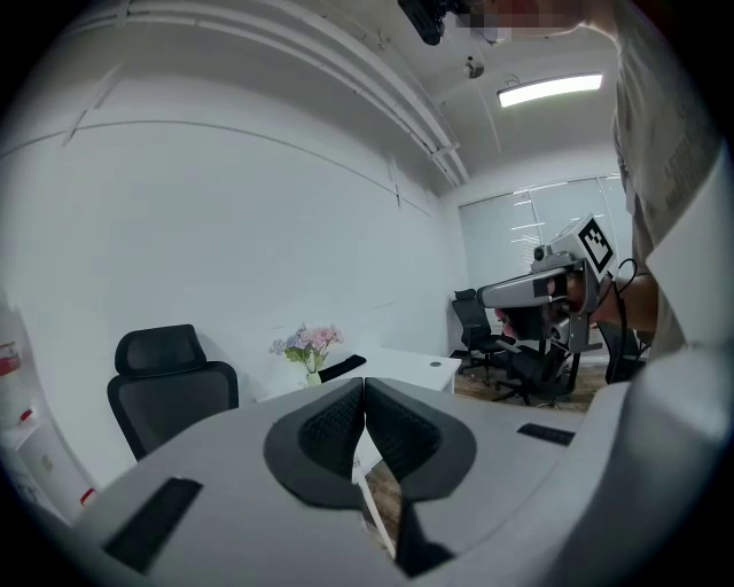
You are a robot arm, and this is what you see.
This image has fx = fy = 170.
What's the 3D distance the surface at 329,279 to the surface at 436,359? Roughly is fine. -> 79 centimeters
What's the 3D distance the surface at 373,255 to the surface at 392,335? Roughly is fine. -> 68 centimeters
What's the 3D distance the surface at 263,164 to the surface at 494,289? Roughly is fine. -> 114 centimeters
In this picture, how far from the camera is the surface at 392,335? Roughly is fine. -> 141 centimeters
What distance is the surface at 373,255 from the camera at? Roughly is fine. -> 132 centimeters
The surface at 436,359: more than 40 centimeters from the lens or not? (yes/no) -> Yes
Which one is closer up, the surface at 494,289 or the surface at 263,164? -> The surface at 494,289
